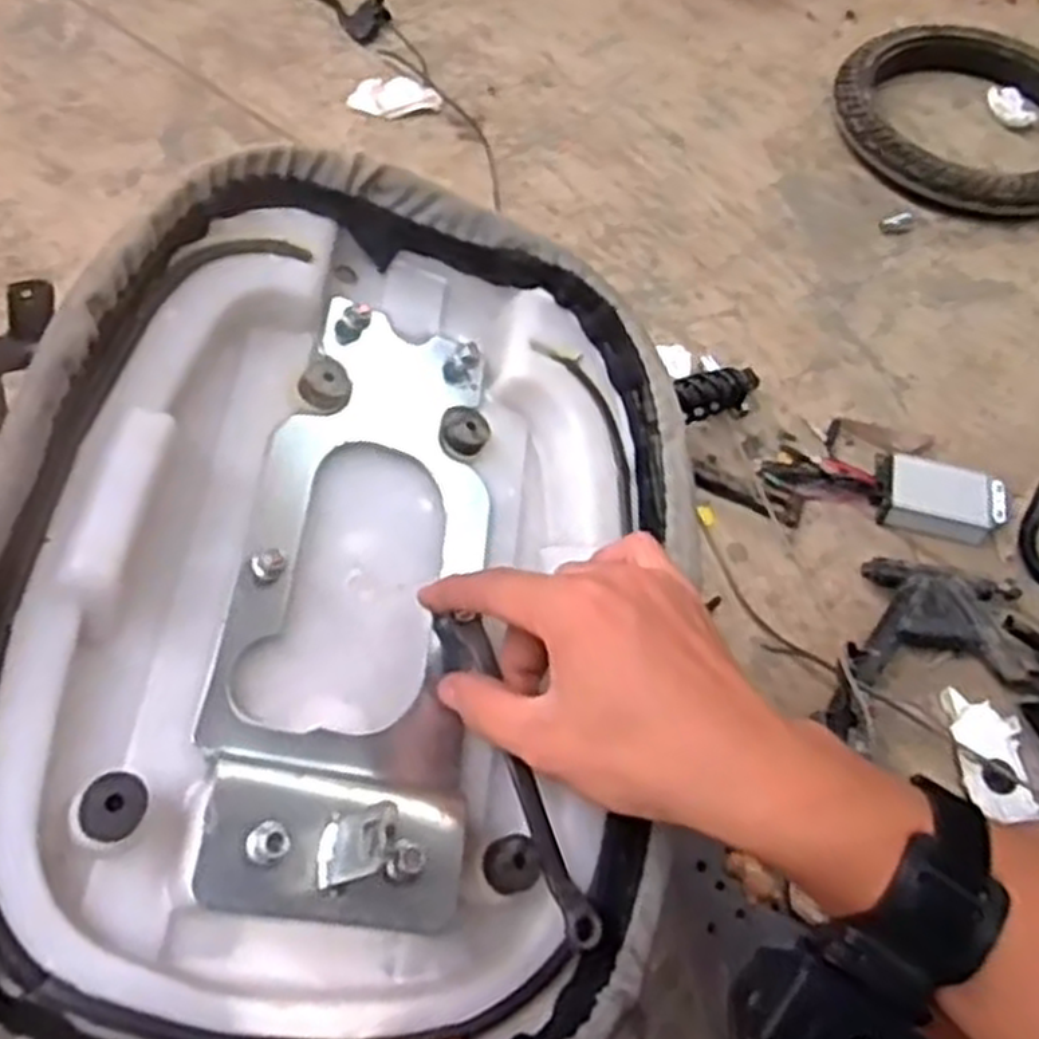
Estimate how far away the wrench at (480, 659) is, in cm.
40.5
